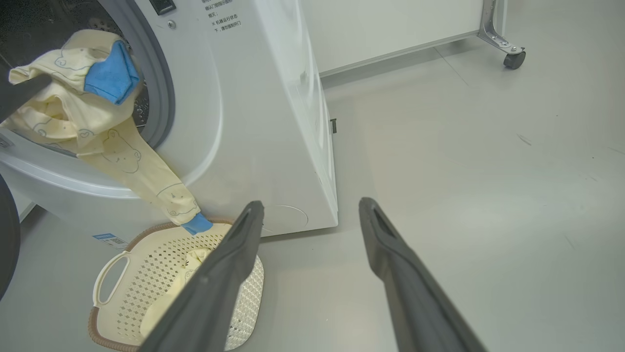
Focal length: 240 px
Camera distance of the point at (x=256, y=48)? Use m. 0.252 m.
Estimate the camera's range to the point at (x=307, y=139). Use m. 0.348 m.
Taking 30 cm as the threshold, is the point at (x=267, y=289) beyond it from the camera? Yes.
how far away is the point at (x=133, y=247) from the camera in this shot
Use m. 0.495 m.
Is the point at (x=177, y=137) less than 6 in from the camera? No.
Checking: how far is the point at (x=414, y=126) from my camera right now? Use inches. 27.6 in.
